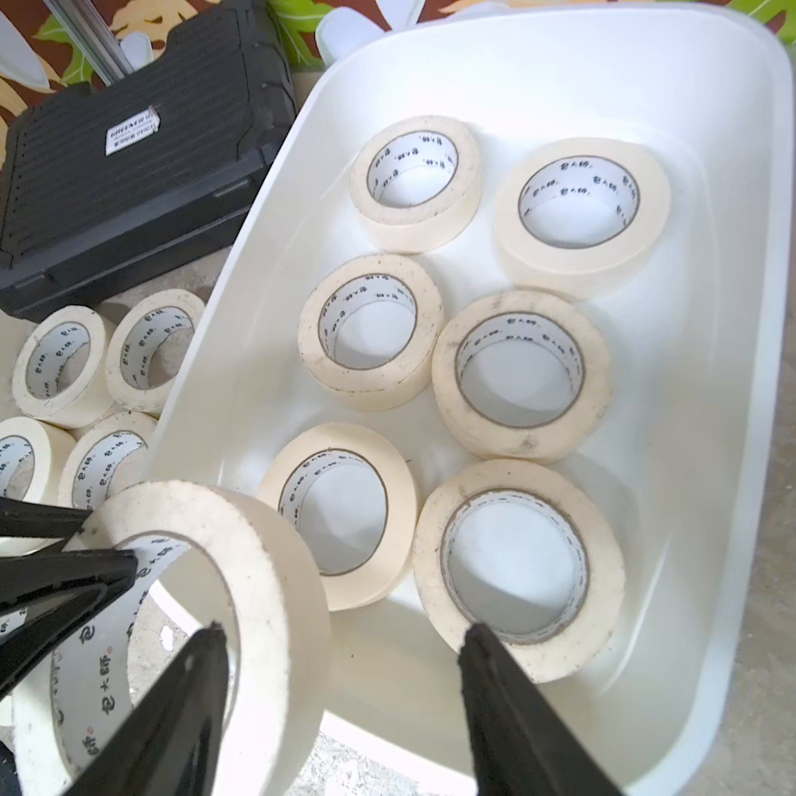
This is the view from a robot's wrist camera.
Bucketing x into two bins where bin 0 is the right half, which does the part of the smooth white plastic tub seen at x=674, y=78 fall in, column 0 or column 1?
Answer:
column 0
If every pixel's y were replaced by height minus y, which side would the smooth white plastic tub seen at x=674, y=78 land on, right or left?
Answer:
right
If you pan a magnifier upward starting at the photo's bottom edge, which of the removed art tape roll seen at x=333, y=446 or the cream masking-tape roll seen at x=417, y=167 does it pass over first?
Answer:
the removed art tape roll
